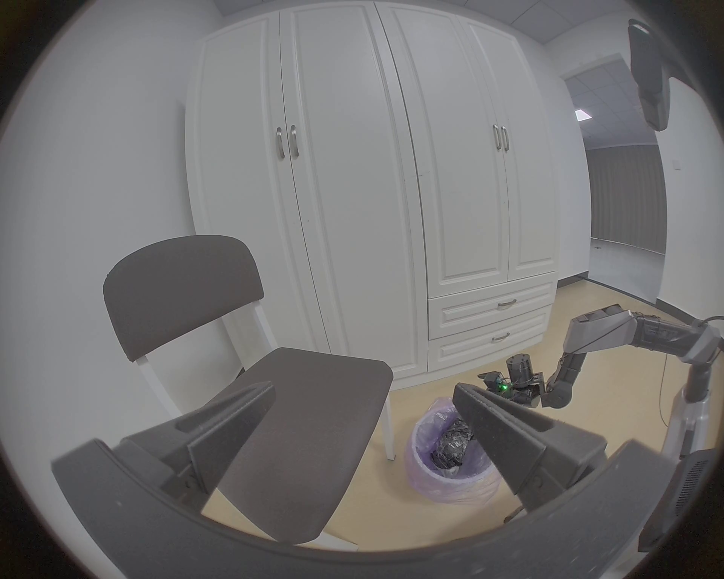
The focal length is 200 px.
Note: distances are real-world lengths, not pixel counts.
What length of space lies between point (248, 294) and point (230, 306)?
2.58 inches

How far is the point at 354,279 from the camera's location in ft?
2.190

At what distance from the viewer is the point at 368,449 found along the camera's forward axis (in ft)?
1.958

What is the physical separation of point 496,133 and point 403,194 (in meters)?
0.502

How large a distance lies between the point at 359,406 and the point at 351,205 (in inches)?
21.74

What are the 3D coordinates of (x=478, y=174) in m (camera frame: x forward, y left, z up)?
(0.590, -0.432, 0.431)

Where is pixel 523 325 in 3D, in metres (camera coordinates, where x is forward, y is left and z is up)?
(0.829, -0.847, -0.181)

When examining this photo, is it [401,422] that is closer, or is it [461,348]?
[401,422]

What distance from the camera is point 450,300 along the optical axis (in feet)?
2.386

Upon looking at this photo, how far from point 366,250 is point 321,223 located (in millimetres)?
171

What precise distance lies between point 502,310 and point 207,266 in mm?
1091

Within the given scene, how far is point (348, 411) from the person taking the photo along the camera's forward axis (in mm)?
314

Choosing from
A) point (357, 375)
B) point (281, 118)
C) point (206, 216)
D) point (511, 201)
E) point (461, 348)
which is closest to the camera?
point (357, 375)

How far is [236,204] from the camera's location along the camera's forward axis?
54.7cm

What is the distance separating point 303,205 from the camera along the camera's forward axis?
57.5 cm

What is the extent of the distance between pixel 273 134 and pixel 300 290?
1.747 feet

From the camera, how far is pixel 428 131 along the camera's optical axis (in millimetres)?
531

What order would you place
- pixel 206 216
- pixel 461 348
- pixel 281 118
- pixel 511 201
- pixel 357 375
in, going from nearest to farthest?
1. pixel 357 375
2. pixel 281 118
3. pixel 206 216
4. pixel 511 201
5. pixel 461 348

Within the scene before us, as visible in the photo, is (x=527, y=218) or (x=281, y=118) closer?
(x=281, y=118)

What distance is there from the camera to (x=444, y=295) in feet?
2.368

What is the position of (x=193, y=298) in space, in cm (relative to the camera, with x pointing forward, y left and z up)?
(34.8, 37.0, -1.7)

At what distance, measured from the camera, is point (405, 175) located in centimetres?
57.6

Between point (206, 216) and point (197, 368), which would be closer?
point (206, 216)
